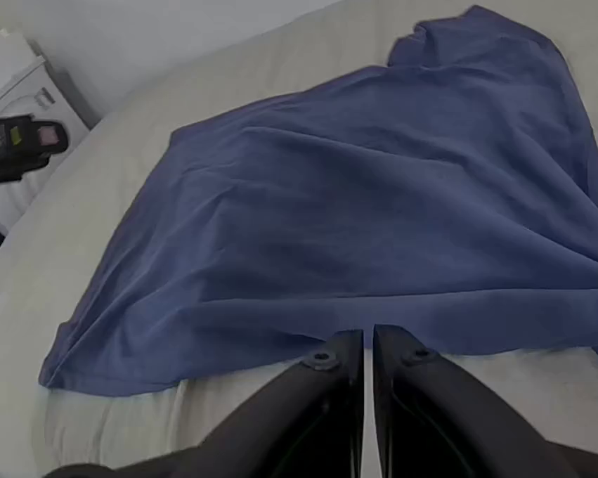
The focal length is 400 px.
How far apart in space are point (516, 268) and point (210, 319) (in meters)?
0.260

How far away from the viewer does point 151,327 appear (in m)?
0.400

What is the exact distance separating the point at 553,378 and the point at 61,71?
72.30 inches

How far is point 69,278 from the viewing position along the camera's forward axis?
1.956ft

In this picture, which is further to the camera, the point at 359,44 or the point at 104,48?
the point at 104,48

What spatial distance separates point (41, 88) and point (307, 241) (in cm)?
142.3

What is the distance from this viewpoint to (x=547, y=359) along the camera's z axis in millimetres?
209

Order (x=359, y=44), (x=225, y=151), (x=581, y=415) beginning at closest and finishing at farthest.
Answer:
1. (x=581, y=415)
2. (x=225, y=151)
3. (x=359, y=44)

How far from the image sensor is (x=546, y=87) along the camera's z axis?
0.330 m

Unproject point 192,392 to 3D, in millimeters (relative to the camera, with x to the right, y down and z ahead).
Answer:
(-95, 136, 337)

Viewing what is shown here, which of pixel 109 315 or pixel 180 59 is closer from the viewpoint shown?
pixel 109 315

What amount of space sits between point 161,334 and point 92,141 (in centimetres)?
97.3

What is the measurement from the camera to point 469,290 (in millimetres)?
252

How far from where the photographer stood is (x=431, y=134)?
36.8cm

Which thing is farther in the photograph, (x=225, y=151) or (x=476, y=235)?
(x=225, y=151)

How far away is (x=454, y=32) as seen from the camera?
480 mm

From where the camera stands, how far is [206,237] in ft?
1.488

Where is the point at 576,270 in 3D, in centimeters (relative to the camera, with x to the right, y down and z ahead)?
(16.8, 2.7, 20.7)

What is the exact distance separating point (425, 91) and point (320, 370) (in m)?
0.411

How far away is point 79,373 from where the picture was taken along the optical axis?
0.422m

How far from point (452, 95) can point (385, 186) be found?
5.72 inches

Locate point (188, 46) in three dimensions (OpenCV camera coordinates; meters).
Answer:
(-0.409, -0.647, 1.264)

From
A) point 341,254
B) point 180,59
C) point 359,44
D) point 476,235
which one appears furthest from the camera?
point 180,59
